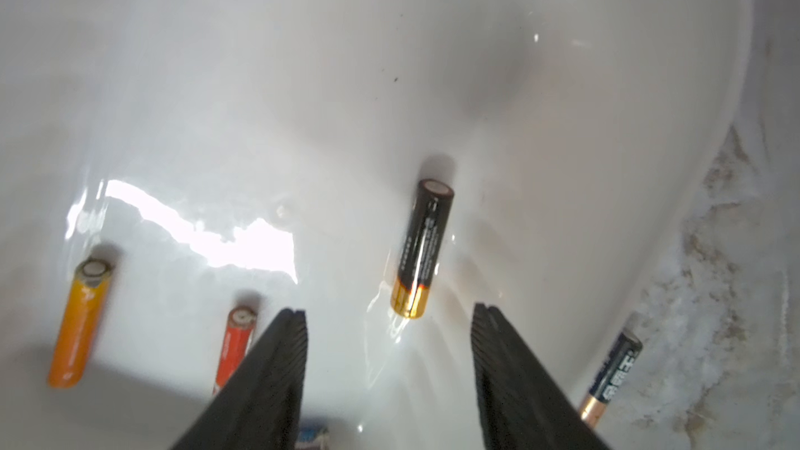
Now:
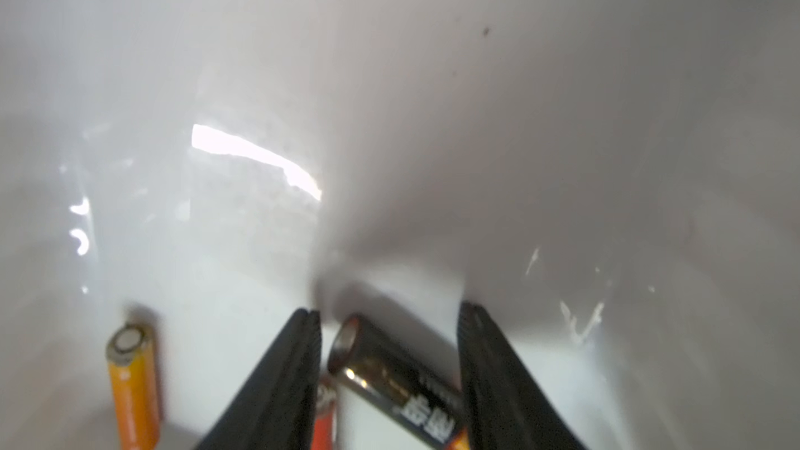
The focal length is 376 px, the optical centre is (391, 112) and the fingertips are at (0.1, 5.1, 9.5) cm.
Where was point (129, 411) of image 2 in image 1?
[79, 331]
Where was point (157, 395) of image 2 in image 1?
[95, 328]
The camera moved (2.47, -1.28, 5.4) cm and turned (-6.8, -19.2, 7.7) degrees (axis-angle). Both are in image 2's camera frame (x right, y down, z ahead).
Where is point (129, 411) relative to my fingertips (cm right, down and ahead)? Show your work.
Match in image 1: (79, 331)
Lens distortion: small
Corrected for the turn = (79, 331) rotated by (6.8, 19.2, -7.7) degrees = (282, 268)
Disparity in x = 282 - 129 = 153 px
Pixels from centre = 282 - 391 = -109 px
Depth = (focal length * move right - pixels from centre * move ahead) / disparity = (376 * 2.47 - (-109) * 5.4) / 153 = (928.72 - (-588.6)) / 153 = 1517.32 / 153 = 9.9 cm
Right of the camera: about -6.9 cm
Down from the camera: about 7.4 cm
From the fingertips = (right, down, depth) - fingertips = (-6.9, 7.4, 9.9) - (0.1, 5.1, 9.5) = (-7.0, 2.3, 0.4) cm
Would the fingertips close on that exact spot? no
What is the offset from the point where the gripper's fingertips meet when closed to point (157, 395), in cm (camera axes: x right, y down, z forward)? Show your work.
Match in image 1: (95, 328)
Lens distortion: small
Corrected for the turn = (95, 328) rotated by (6.8, 19.2, -7.7) degrees = (292, 266)
Disparity in x = 292 - 157 = 135 px
Pixels from centre = 292 - 391 = -99 px
Depth = (focal length * move right - pixels from centre * move ahead) / disparity = (376 * 2.47 - (-99) * 5.4) / 135 = (928.72 - (-534.6)) / 135 = 1463.32 / 135 = 10.8 cm
Right of the camera: about -6.7 cm
Down from the camera: about 7.6 cm
From the fingertips = (right, down, depth) - fingertips = (-6.7, 7.6, 10.8) - (0.1, 5.1, 9.5) = (-6.8, 2.5, 1.3) cm
Would the fingertips close on that exact spot? no
